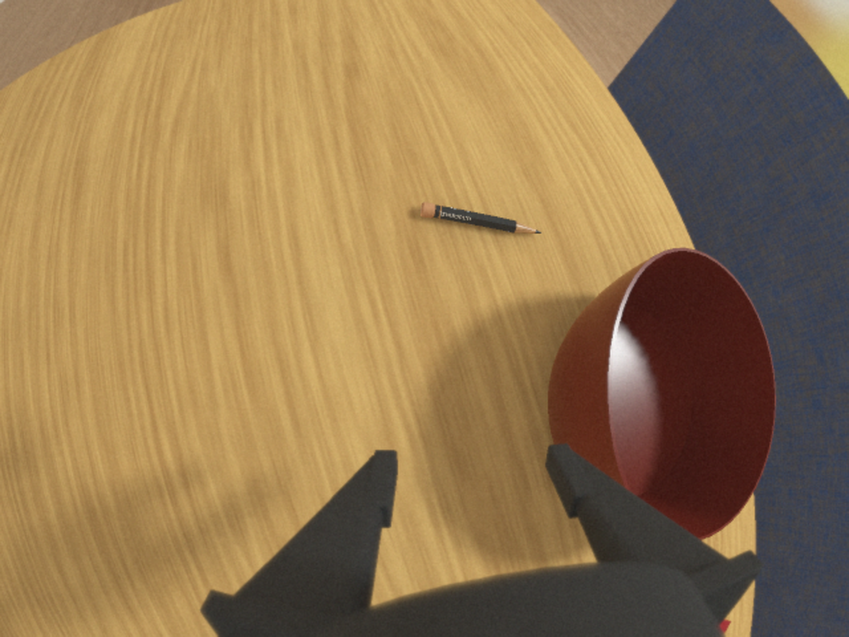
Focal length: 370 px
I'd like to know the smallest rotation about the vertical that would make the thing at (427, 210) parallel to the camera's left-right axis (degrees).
5
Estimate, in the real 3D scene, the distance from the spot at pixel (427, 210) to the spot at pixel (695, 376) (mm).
254
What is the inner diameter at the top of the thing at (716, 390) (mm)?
170
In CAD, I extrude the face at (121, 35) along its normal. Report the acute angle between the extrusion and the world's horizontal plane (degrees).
90
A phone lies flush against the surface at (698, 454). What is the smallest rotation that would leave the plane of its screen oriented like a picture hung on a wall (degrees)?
16
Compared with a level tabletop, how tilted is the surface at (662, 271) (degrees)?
85
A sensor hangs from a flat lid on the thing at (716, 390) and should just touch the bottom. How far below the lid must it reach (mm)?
78
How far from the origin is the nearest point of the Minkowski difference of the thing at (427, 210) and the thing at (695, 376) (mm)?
61
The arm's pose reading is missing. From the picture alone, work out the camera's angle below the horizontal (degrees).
72
